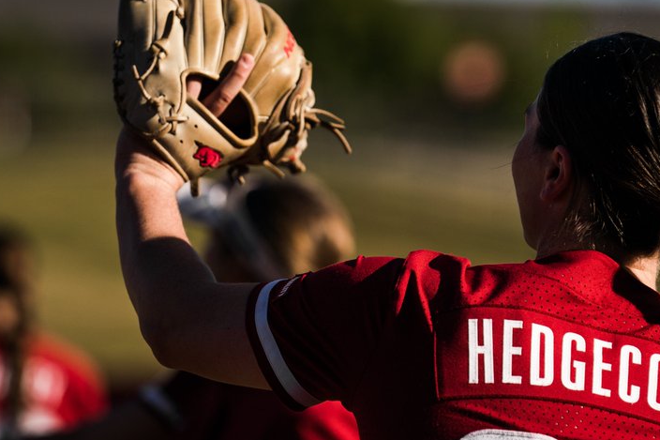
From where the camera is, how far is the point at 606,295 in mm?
3391

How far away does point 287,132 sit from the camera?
4169 mm

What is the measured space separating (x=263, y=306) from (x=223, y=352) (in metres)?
0.09

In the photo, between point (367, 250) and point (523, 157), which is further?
point (367, 250)

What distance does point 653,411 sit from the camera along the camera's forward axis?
3258mm

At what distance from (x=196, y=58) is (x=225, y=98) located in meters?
0.11

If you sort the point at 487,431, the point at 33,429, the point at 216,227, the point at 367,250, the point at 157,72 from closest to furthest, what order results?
the point at 487,431 < the point at 157,72 < the point at 216,227 < the point at 33,429 < the point at 367,250

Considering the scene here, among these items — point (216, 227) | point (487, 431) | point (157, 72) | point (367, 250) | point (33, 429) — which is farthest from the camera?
point (367, 250)

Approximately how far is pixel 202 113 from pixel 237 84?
14 cm

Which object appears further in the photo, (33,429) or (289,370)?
(33,429)

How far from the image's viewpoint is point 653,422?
3.25 meters

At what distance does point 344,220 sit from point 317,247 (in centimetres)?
15

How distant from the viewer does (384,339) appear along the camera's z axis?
326 cm

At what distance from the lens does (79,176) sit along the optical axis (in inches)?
2938

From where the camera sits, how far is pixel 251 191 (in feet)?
20.3

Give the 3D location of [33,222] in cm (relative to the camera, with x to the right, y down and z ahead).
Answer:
(-818, 8, 6708)

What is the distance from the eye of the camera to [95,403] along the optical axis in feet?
35.0

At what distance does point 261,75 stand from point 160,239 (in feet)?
1.90

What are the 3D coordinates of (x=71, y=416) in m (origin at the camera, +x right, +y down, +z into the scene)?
(-1.11, 0.84, 10.42)

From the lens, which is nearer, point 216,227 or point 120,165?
point 120,165

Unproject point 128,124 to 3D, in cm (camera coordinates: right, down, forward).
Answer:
(-32, -15, 382)

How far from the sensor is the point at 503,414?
321 centimetres

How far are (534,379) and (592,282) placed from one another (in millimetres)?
234
